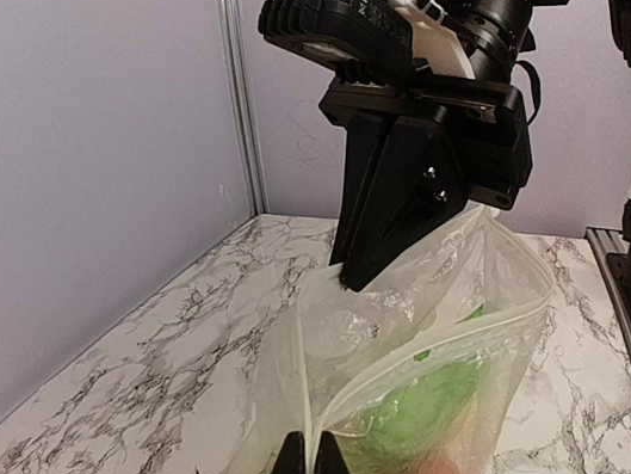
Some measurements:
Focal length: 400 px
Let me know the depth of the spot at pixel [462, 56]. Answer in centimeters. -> About 15.8 centimeters from the camera.
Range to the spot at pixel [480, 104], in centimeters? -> Roughly 14.9 centimeters from the viewpoint.
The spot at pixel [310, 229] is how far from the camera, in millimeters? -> It's 803 millimeters away.
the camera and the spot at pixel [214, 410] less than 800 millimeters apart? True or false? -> true
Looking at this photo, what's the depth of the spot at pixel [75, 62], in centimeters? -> Roughly 47.8 centimeters from the viewpoint.
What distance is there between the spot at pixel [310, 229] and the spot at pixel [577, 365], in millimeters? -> Somewhere around 550 millimeters.
